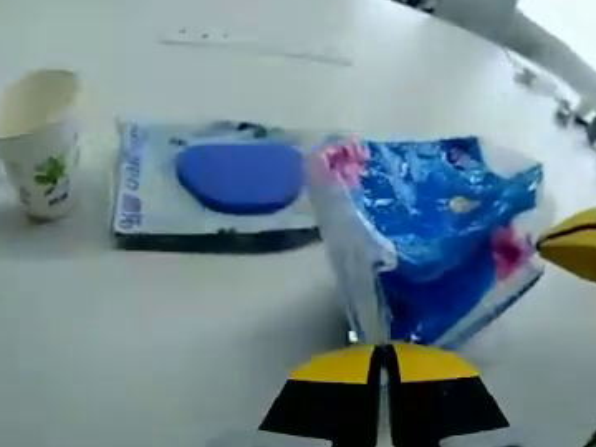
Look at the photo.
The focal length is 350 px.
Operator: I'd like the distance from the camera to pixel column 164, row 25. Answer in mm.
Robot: around 423 millimeters
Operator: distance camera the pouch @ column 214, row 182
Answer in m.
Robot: around 0.256 meters
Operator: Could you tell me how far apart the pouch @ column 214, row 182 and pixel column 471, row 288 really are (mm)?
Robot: around 189 millimeters
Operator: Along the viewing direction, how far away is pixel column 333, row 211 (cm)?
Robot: around 13.1 centimeters
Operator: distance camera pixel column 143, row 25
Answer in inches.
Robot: around 16.2 inches
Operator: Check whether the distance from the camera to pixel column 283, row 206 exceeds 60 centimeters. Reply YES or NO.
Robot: NO
